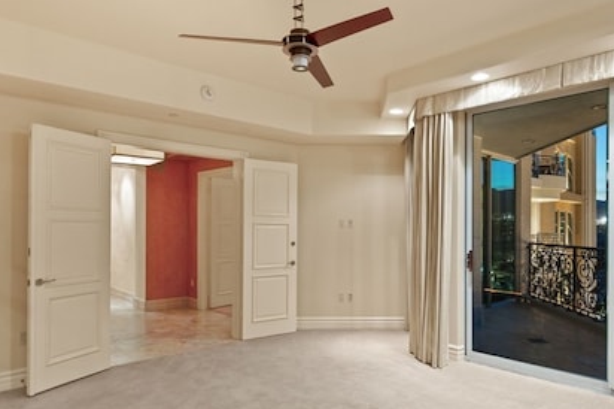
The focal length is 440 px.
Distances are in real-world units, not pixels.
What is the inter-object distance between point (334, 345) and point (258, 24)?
10.8 ft

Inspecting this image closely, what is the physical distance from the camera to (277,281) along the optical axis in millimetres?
5456

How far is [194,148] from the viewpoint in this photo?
497 cm

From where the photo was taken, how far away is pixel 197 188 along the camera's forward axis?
7288mm

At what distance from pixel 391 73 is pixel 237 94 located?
1611mm

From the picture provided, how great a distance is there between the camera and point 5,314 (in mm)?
3895

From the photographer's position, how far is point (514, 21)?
3063 mm

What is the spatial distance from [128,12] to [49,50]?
2.73ft

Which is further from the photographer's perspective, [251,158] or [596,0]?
[251,158]

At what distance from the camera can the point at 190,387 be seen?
144 inches

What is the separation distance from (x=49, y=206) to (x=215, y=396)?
2.06 m

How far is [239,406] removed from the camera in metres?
3.22

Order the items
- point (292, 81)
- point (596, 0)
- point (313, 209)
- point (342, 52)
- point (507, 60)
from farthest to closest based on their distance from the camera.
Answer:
point (313, 209) → point (292, 81) → point (342, 52) → point (507, 60) → point (596, 0)

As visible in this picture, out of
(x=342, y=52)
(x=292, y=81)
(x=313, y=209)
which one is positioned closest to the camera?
(x=342, y=52)

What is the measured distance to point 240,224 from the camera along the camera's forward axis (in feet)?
17.3

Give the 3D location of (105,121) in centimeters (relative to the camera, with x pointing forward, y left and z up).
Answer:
(446, 190, 78)

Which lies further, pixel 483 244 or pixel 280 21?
pixel 483 244

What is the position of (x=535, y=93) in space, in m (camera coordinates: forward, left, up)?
(3.36, -1.84, 0.89)

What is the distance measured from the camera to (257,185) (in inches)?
210

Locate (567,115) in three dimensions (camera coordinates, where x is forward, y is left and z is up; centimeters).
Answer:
(365, -229, 78)

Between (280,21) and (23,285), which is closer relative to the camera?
(280,21)

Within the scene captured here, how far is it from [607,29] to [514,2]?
2.06 feet

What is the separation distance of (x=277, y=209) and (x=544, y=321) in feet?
10.7
